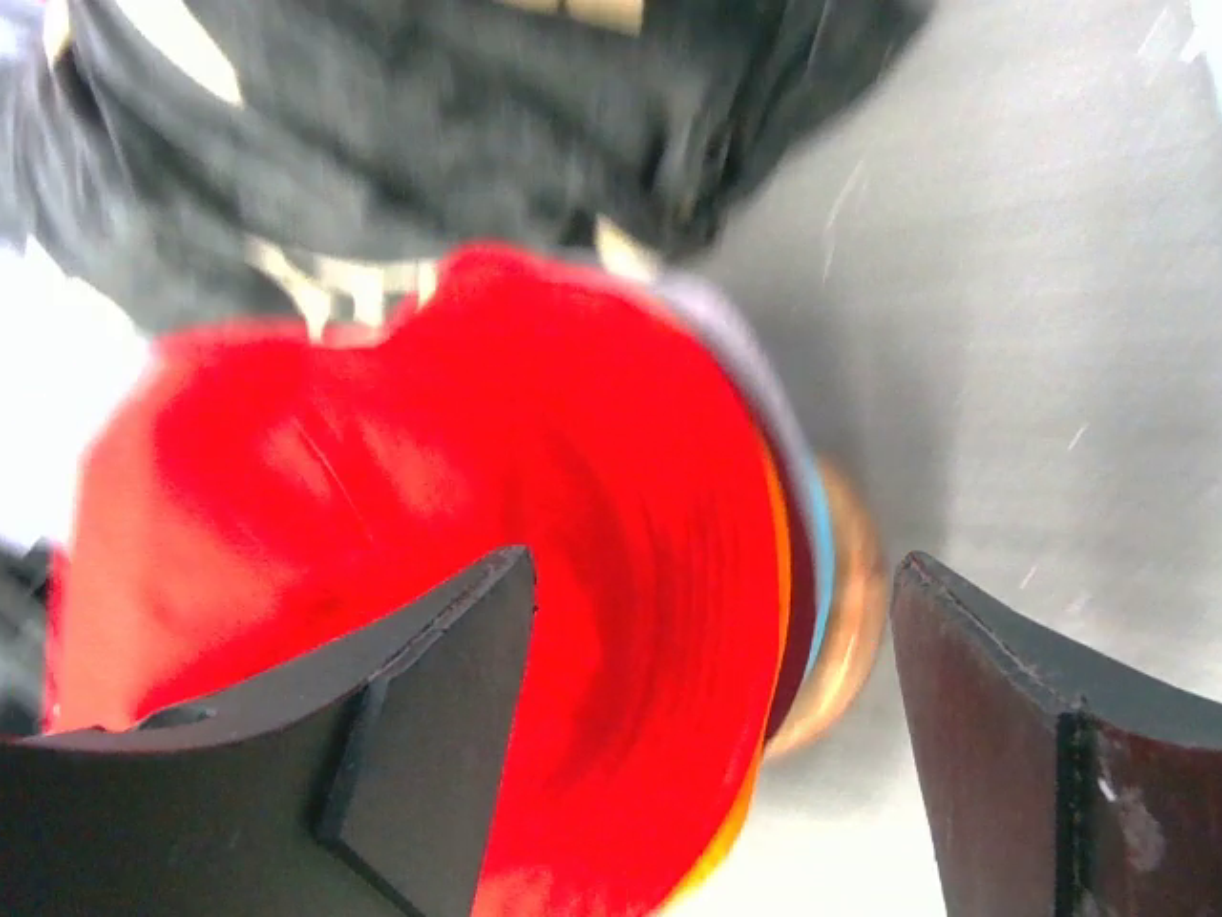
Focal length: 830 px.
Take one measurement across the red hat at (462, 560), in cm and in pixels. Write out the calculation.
Real span ~ 18.8 cm
Endpoints: (119, 413), (772, 693)
Span in the image = sqrt((772 - 119)**2 + (693 - 413)**2) = 710 px
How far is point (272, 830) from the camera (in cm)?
6.5
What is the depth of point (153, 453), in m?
0.191
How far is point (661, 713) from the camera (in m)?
0.242
